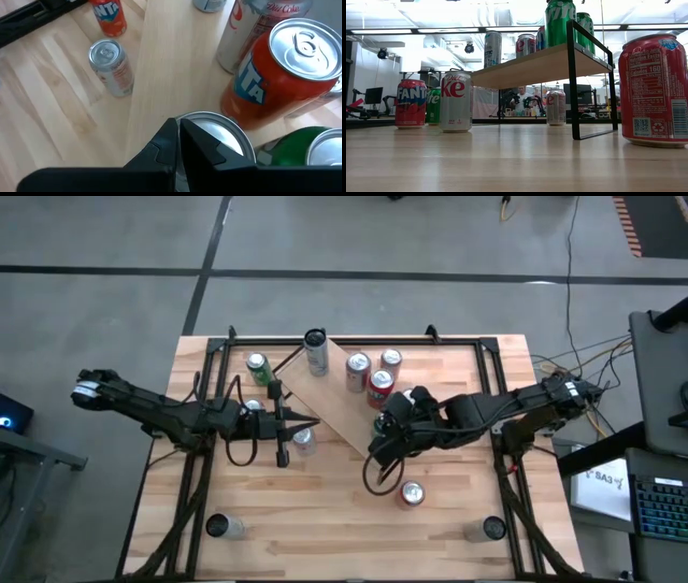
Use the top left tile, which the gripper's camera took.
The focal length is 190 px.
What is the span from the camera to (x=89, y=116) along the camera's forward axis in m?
0.389

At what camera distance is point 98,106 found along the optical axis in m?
0.398

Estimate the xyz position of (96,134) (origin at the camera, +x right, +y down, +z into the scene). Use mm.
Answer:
(-149, 77, 374)

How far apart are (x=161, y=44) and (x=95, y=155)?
0.244 metres

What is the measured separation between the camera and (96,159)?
0.355m

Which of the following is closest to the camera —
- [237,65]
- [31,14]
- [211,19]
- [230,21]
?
[230,21]

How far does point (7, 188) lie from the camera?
1.089 ft

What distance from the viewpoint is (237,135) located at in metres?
0.119

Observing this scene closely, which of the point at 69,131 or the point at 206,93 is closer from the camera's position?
the point at 206,93

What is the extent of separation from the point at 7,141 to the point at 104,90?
0.701ft

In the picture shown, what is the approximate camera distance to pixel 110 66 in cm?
30.3

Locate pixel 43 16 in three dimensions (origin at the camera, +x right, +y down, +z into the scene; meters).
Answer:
(-0.333, -0.208, 0.475)

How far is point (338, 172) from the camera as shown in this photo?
0.037 metres

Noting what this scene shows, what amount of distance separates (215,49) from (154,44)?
0.298ft

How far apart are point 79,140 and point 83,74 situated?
0.502 ft

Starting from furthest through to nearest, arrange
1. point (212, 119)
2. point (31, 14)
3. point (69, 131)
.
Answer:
point (31, 14), point (69, 131), point (212, 119)

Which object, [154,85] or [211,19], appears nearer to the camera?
[154,85]

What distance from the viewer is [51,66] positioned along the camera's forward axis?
17.16 inches

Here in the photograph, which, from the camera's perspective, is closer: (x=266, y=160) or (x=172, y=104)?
(x=266, y=160)

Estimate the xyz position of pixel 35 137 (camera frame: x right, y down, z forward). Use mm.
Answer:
(-274, 84, 369)

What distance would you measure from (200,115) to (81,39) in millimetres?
451

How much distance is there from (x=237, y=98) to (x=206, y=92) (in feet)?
0.233

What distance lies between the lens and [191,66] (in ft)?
0.888
